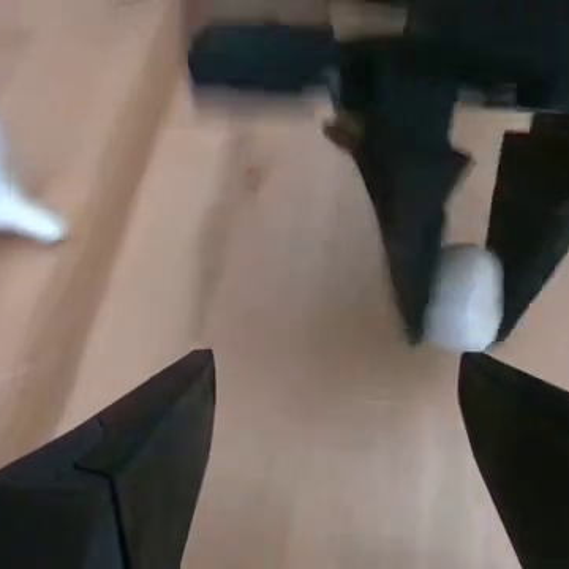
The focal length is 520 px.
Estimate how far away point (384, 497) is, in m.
0.193
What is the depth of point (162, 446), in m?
0.072
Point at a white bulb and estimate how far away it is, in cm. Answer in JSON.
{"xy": [467, 301], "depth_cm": 16.5}
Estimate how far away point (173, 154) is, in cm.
26.4
